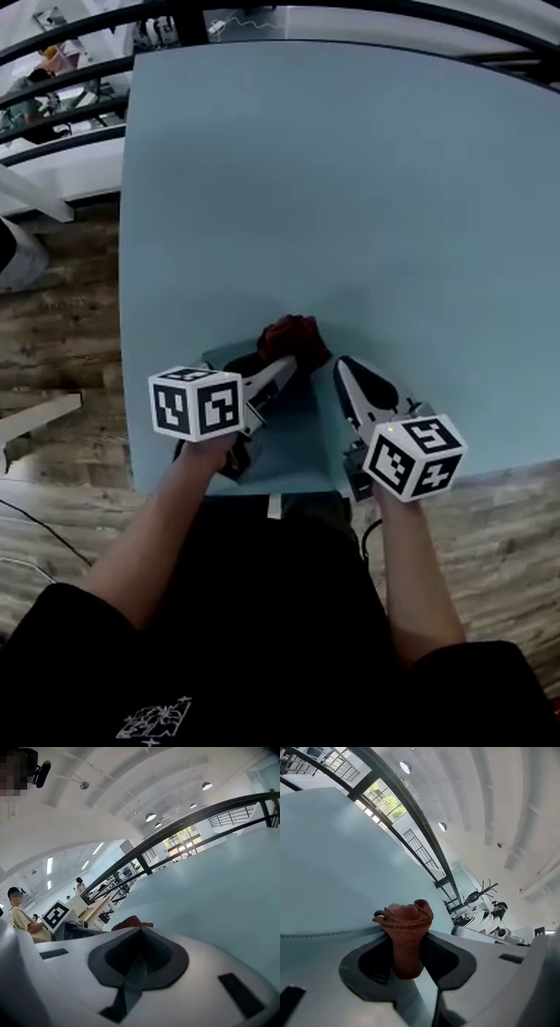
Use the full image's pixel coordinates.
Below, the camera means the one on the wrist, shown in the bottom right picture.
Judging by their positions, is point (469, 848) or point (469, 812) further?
point (469, 848)

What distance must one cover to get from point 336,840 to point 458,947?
23.1 centimetres

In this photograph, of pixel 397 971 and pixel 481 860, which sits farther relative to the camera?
pixel 481 860

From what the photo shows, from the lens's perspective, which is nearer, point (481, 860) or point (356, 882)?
point (356, 882)

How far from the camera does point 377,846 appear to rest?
0.274 metres

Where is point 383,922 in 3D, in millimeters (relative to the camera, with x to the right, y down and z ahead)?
(-32, 33, 80)

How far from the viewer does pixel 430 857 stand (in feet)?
18.169

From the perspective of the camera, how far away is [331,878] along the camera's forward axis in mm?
91

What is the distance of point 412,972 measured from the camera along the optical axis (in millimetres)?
87

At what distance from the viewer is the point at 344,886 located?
10.5cm

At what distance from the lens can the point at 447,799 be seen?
3.708 meters

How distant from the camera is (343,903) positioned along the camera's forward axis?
0.302 ft

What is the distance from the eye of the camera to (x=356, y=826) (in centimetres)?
21.2

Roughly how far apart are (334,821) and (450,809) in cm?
590.6

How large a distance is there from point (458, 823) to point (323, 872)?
627.3 centimetres

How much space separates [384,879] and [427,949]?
0.581ft

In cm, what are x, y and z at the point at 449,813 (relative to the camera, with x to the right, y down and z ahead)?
(175.2, -403.4, 446.5)

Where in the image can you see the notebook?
(309, 941)
